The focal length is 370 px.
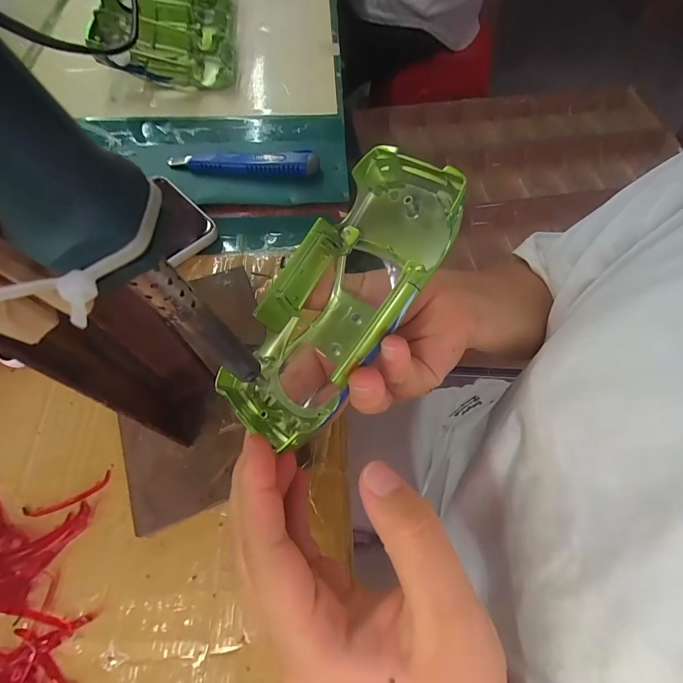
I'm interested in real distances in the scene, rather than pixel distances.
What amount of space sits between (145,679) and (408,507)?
0.548ft

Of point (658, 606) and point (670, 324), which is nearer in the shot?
point (658, 606)

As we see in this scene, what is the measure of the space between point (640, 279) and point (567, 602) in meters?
0.16

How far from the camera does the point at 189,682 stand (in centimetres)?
18.0

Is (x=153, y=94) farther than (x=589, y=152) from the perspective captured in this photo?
No

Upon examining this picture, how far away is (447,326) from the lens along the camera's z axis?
19.5 cm

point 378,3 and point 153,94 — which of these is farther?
point 378,3

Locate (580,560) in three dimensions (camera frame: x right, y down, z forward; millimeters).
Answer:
(105, 96, 164)

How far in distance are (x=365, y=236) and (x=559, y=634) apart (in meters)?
0.20

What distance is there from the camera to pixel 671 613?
5.23 inches

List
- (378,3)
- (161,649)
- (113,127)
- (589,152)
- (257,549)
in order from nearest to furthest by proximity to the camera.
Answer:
(257,549), (161,649), (113,127), (589,152), (378,3)

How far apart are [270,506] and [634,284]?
0.698 feet

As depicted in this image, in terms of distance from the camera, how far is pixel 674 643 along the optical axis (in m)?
0.13

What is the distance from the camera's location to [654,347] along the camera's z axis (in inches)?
6.79

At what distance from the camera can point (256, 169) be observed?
32.2cm

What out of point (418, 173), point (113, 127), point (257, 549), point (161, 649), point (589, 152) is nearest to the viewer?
point (257, 549)

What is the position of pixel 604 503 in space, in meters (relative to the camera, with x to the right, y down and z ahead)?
(0.115, 0.071, 0.162)

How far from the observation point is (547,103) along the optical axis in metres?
0.87

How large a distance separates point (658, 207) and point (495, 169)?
60.3 cm

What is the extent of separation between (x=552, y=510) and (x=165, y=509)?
0.20 m

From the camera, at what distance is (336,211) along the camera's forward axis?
1.010 ft

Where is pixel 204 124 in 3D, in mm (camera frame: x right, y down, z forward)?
(-129, -204, 350)

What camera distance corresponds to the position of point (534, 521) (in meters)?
0.19
